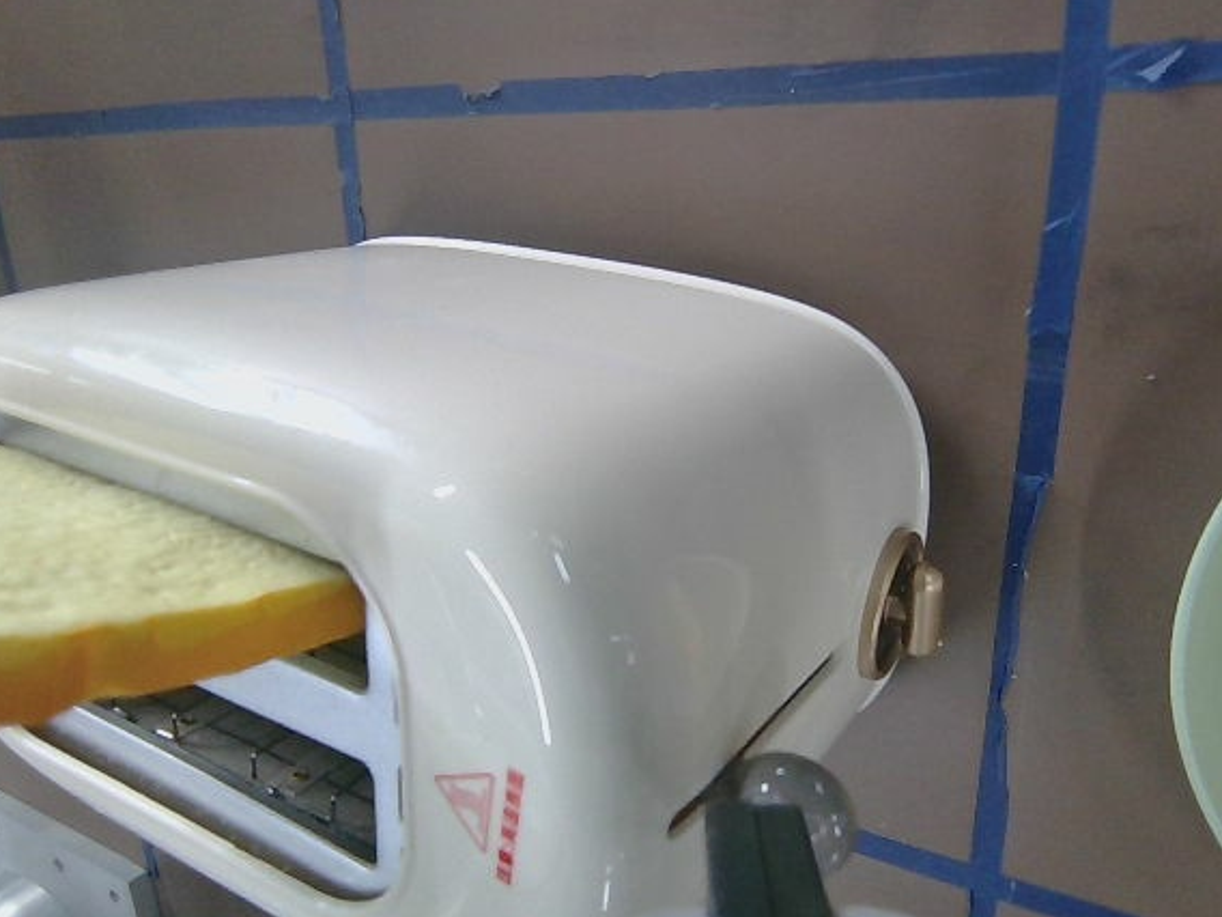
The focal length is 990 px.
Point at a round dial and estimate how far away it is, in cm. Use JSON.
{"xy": [906, 605], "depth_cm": 25.0}
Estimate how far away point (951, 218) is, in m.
0.261
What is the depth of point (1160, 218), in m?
0.238
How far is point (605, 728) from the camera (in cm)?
16.0
